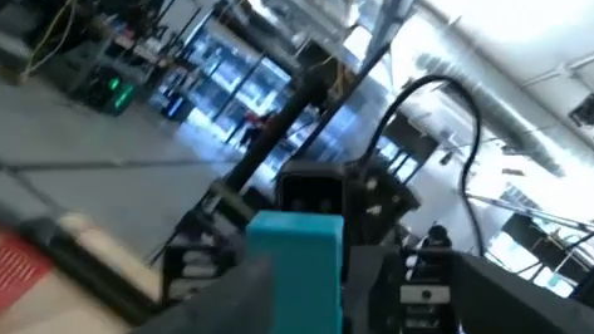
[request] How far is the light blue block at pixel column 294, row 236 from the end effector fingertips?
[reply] Close to 0.035 m.
